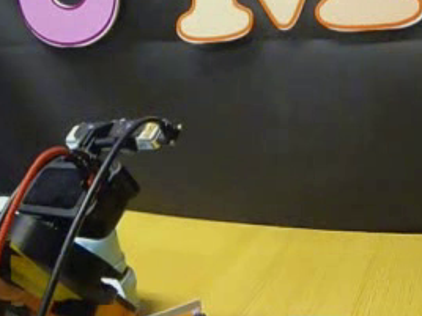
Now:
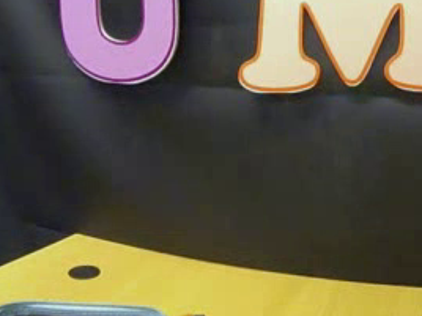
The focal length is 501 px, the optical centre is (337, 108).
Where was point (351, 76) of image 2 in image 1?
[283, 20]
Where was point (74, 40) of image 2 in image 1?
[29, 9]
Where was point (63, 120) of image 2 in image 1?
[27, 88]
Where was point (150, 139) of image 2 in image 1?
[104, 98]
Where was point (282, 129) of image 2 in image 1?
[223, 78]
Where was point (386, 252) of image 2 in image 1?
[333, 196]
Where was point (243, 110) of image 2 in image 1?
[187, 63]
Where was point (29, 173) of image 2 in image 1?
out of view
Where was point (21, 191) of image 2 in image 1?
out of view
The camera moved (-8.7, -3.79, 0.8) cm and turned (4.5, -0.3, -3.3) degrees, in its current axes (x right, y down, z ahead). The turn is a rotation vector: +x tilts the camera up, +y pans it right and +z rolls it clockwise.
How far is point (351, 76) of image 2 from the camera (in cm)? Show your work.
Same point in image 1: (283, 20)
Lens distortion: too large to triangulate
Depth by eye ≈ 71.4 cm
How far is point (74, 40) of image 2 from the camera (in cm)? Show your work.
Same point in image 1: (29, 9)
Lens distortion: too large to triangulate
Depth by eye ≈ 78.3 cm
